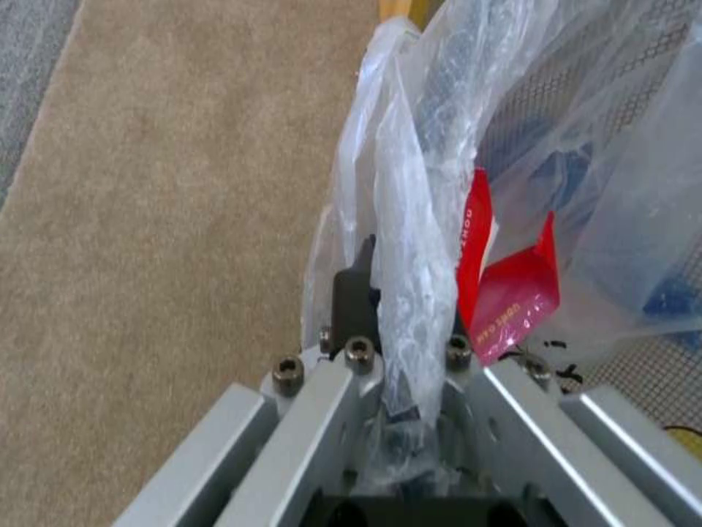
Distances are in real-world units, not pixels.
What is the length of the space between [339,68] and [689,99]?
0.556 metres

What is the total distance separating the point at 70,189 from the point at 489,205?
534 millimetres

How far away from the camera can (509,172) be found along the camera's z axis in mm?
203

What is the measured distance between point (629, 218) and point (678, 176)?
2.6cm

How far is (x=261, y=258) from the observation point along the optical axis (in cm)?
48.2

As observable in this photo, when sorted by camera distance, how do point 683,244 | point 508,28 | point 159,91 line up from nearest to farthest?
point 508,28
point 683,244
point 159,91

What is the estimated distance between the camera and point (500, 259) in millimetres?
221

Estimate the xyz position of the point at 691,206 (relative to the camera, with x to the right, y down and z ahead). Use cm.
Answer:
(16.9, -2.1, 17.3)

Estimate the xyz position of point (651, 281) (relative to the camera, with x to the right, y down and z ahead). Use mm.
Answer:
(169, 8, 195)

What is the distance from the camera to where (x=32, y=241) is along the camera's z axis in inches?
17.27

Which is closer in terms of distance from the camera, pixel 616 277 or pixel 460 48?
pixel 460 48

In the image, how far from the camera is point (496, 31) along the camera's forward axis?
10.3cm

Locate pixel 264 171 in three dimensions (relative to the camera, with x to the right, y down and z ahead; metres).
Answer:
(-0.130, -0.103, 0.534)

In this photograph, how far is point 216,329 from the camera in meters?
0.437

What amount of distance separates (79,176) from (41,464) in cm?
27.9

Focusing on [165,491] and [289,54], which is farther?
[289,54]

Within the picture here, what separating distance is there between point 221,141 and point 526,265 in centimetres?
47.0

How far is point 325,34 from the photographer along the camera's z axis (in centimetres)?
67.1

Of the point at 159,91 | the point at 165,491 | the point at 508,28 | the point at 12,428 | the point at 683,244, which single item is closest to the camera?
the point at 165,491

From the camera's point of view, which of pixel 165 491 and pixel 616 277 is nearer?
pixel 165 491

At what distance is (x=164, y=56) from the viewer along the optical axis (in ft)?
1.918

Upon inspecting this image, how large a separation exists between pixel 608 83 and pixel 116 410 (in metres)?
0.479

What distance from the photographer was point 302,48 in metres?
0.645
